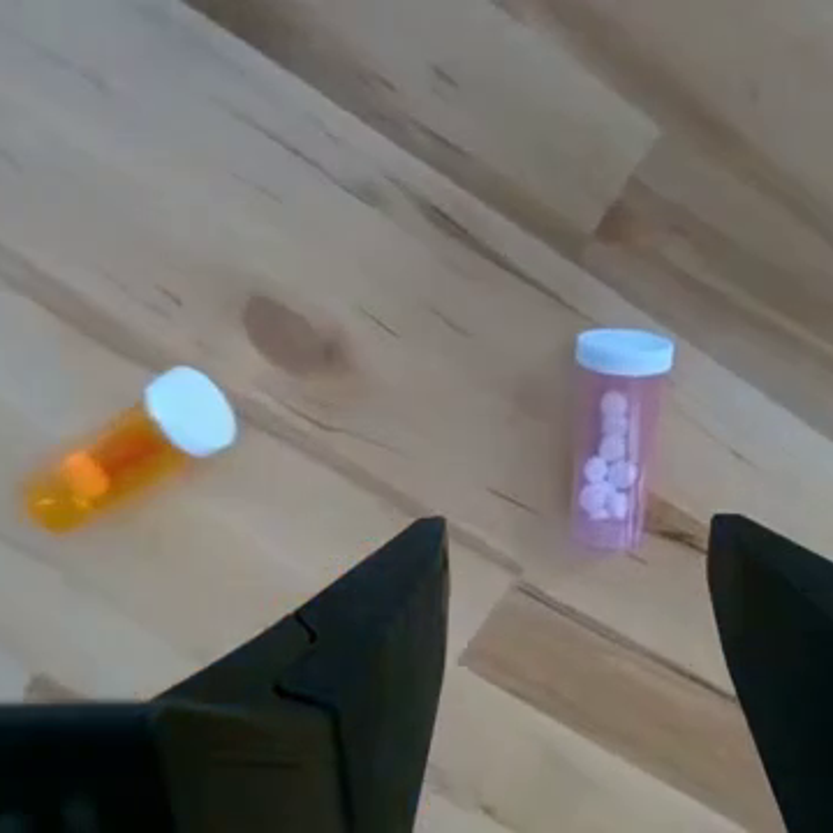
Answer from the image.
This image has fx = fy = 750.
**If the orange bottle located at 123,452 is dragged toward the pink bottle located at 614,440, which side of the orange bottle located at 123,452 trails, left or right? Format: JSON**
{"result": "left"}

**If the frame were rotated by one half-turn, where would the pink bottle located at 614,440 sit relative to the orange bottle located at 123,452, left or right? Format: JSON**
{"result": "left"}

